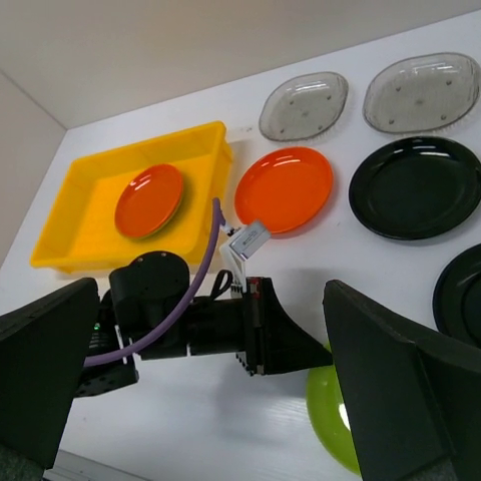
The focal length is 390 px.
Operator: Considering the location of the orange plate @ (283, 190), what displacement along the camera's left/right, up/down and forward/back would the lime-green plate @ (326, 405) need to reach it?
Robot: left 2.1 cm, up 24.7 cm and forward 16.7 cm
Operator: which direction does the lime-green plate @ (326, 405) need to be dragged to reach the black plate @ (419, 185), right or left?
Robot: right
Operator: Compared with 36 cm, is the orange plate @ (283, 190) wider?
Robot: no
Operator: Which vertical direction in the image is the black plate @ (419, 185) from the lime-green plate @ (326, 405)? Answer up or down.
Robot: up
